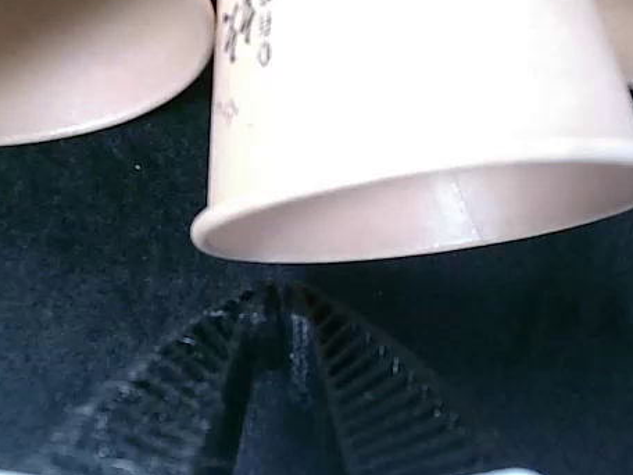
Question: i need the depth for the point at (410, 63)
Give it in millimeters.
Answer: 78 millimeters

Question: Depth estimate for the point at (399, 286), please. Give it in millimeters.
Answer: 149 millimeters

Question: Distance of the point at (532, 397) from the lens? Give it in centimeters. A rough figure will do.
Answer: 15 centimeters

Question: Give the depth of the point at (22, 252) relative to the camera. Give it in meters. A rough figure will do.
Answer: 0.15 meters

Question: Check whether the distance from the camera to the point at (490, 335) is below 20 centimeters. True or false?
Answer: True

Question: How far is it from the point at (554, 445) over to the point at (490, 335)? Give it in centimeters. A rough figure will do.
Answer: 3 centimeters

